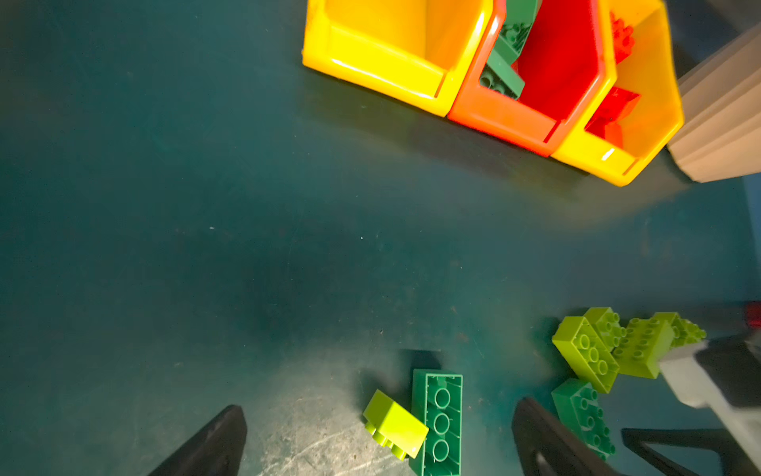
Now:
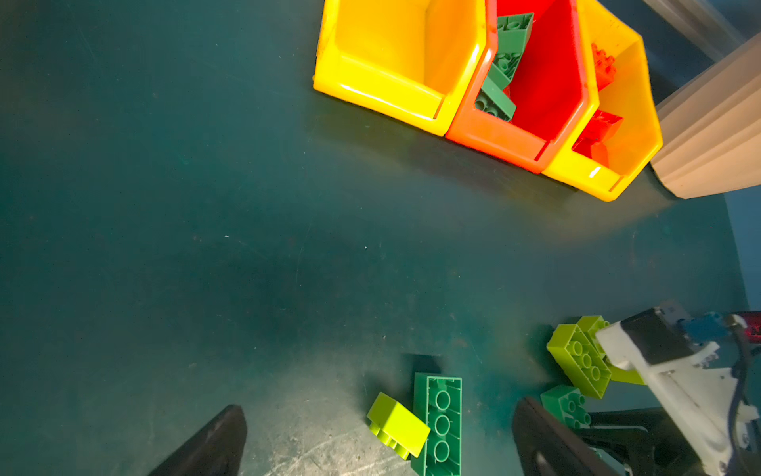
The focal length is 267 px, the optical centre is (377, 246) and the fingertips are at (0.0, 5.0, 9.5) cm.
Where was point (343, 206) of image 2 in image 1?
[337, 194]
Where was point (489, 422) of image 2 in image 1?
[491, 418]
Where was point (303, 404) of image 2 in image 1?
[296, 403]
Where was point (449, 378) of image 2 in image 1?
[449, 375]
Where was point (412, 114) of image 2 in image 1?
[411, 92]
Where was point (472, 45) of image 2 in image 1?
[478, 14]
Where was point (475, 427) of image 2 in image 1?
[476, 423]
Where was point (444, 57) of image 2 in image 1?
[447, 28]
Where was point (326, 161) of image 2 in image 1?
[318, 145]
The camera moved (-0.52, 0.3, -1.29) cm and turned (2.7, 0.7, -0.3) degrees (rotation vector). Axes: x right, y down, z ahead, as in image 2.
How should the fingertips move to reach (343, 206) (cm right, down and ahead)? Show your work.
In image 1: (337, 194)
Lens distortion: small
Corrected for the turn = (337, 194) rotated by (-2.7, -0.7, 0.3) degrees = (334, 207)
Parallax in x = 334 - 343 = -9 px, too small to triangulate
Depth ≈ 21.9 cm
Right of the camera ≈ -2.8 cm
Down from the camera ≈ -3.0 cm
Offset = (right, down, depth) - fingertips = (-2.8, -3.0, 21.9) - (0.0, 5.0, 9.5) = (-2.8, -8.0, 12.4) cm
Between the fingers? no
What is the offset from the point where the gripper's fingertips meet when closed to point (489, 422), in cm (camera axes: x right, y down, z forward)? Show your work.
In image 1: (491, 418)
Lens distortion: small
Corrected for the turn = (491, 418) rotated by (-2.7, -0.7, 0.3) degrees = (490, 436)
Parallax in y = 436 - 422 = 14 px
Pixels from centre = 436 - 246 = 190 px
Depth = (focal length · move down - pixels from centre · move ahead) / parallax = (267 · 0.3 - 190 · (-1.29)) / 14 = (80.1 - (-245.1)) / 14 = 325.2 / 14 = 23.2 cm
Right of the camera ≈ 9.8 cm
Down from the camera ≈ 14.4 cm
Offset = (right, down, depth) - fingertips = (9.8, 14.4, 23.2) - (0.0, 5.0, 9.5) = (9.8, 9.4, 13.7) cm
Between the fingers? no
